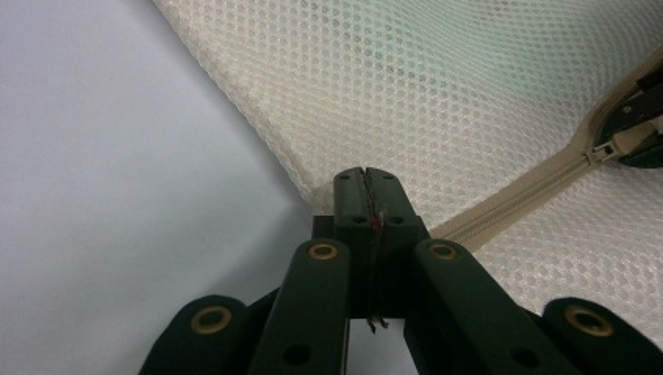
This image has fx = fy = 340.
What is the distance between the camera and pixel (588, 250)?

about 4.3 inches

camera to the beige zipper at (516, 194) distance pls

about 4.6 inches

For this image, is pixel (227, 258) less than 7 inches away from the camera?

yes

